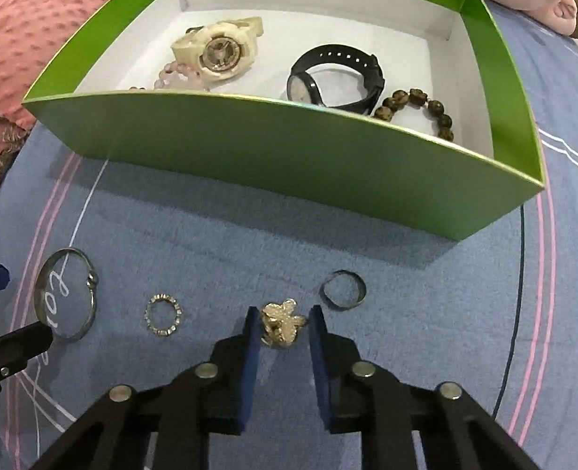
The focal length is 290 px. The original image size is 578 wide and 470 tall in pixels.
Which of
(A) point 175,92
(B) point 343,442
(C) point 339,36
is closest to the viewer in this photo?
(A) point 175,92

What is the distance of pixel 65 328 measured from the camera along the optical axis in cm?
13.7

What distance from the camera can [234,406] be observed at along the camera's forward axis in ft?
0.222

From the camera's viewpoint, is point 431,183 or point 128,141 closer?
point 431,183

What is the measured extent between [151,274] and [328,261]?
9.6 cm

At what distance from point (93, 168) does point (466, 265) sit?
253 mm

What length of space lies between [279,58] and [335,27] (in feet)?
0.221

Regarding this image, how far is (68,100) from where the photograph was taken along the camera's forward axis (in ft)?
0.335

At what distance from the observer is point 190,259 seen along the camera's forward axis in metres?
0.148

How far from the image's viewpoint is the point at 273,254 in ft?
0.482

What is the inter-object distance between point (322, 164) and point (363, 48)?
149 mm

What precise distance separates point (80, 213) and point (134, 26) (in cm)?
16.8

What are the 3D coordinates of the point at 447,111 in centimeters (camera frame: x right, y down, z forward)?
(11.1, -8.7, 16.7)

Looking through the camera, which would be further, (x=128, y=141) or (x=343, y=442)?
(x=128, y=141)

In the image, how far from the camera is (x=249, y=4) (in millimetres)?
213

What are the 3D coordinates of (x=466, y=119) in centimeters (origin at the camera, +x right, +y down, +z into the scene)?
(11.5, -7.6, 15.2)

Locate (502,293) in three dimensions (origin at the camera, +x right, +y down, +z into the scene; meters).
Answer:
(0.126, 0.033, 0.134)

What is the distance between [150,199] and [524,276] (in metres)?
0.239

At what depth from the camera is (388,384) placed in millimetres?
71

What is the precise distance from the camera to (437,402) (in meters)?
0.063

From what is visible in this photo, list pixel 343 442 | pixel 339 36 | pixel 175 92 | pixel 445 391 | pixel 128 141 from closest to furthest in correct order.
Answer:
pixel 445 391
pixel 175 92
pixel 343 442
pixel 128 141
pixel 339 36

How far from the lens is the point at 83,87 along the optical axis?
155 millimetres

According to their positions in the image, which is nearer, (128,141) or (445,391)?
(445,391)
